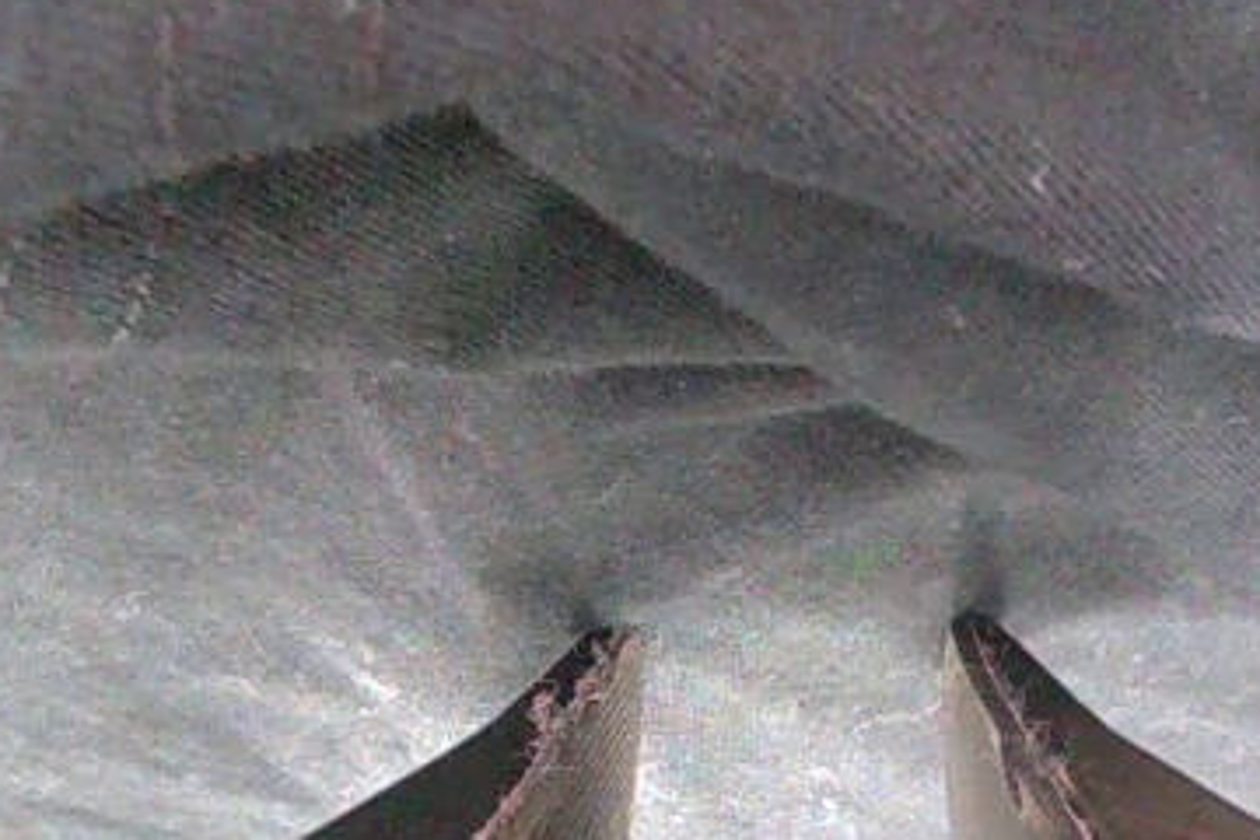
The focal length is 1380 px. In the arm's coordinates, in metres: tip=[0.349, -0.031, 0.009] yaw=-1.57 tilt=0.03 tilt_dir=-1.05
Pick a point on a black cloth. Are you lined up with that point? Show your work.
Black cloth: pixel (1226, 155)
Spot straight below the gripper: (798, 630)
Error right in the image ≈ 0.028 m
Error up in the image ≈ 0.072 m
Image right, in the arm's axes = (cos(yaw), sin(yaw)) = (cos(-1.57), sin(-1.57)) = (0.001, -1.000)
Image up, in the arm's axes = (-sin(yaw), cos(yaw)) = (1.000, 0.001)
Move = error right × image right + error up × image up = 0.028 × (0.001, -1.000) + 0.072 × (1.000, 0.001) = (0.072, -0.028) m
Goal = tip + move = (0.349, -0.031) + (0.072, -0.028) = (0.421, -0.059) m
Length of the move = √(0.072² + (-0.028)²) = 0.077 m
Lined up (within 0.02 m)? 0.077 ≥ 0.02, so no
